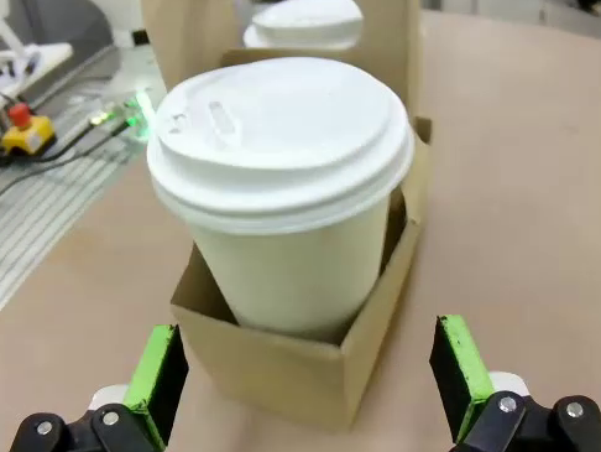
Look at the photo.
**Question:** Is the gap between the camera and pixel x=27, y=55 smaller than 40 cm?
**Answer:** No.

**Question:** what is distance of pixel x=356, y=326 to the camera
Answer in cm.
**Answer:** 17.5 cm.

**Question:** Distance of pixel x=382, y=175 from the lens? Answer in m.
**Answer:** 0.130 m.

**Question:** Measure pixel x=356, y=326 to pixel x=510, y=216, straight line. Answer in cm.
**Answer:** 21.6 cm.

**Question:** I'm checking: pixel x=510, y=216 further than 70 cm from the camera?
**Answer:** No.

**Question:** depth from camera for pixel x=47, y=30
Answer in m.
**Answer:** 2.803 m.

